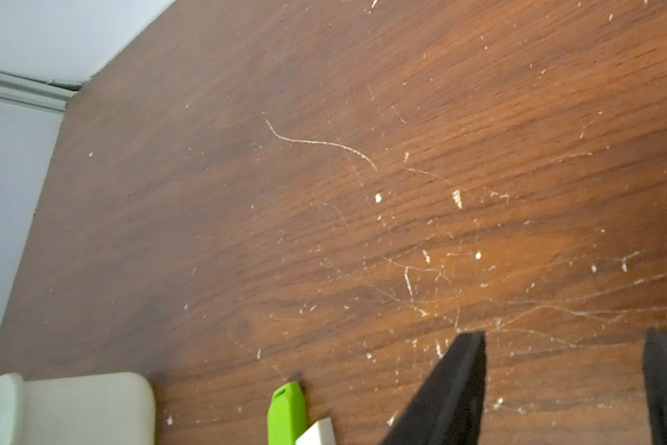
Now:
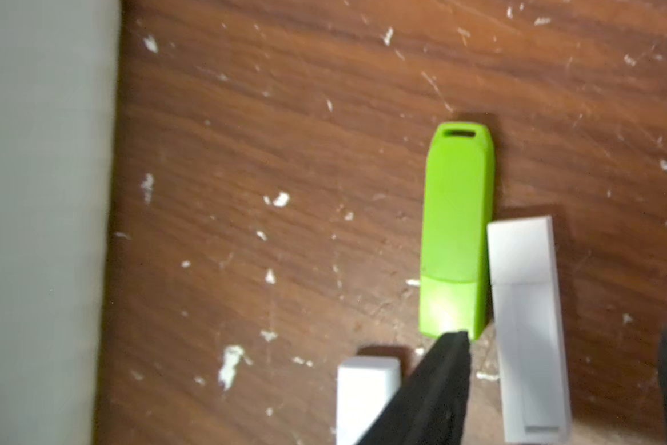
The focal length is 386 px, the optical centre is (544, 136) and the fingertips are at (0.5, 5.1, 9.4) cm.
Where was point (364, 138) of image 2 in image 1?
[254, 420]
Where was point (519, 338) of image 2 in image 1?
out of view
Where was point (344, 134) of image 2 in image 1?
[246, 423]
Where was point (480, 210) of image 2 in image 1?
[290, 435]
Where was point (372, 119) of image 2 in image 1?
[257, 406]
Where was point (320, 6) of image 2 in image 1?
[232, 354]
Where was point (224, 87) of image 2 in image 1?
[198, 426]
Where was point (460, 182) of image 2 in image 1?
[280, 422]
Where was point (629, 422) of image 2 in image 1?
out of view
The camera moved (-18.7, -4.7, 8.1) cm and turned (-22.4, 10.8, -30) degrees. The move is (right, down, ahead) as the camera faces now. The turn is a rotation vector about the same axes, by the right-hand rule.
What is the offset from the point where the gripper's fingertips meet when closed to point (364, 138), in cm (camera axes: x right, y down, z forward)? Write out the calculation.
Same point in image 1: (254, 420)
Lens distortion: small
Without the rotation = (254, 420) rotated by (22.4, -10.8, 30) degrees = (91, 69)
Disparity in x = 91 − 364 = -273 px
Pixels from centre = 91 − 544 = -453 px
Depth = (focal length × move right − pixels from centre × move ahead) / disparity = (386 × (-18.7) − (-453) × 8.1) / (-273) = (-7218.2 − (-3669.3)) / (-273) = -3548.9 / (-273) = 13.0 cm
Right of the camera = (x − centre x) × depth / focal length = (364 − 544) × 13.0 / 386 = -6.1 cm
Down from the camera = (y − centre y) × depth / focal length = (138 − 136) × 13.0 / 386 = 0.1 cm
Offset = (right, down, depth) − fingertips = (-6.1, 0.1, 13.0) − (0.5, 5.1, 9.4) = (-6.6, -5.0, 3.6) cm
Is that point where the fingertips would close? no
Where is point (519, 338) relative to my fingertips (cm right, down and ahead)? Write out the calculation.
Same point in image 1: out of view, so can't triangulate
Depth ≈ 10.8 cm
Right of the camera ≈ -0.7 cm
Down from the camera ≈ 5.3 cm
Offset = (right, down, depth) − fingertips = (-0.7, 5.3, 10.8) − (0.5, 5.1, 9.4) = (-1.2, 0.2, 1.4) cm
Is that point where the fingertips would close? maybe
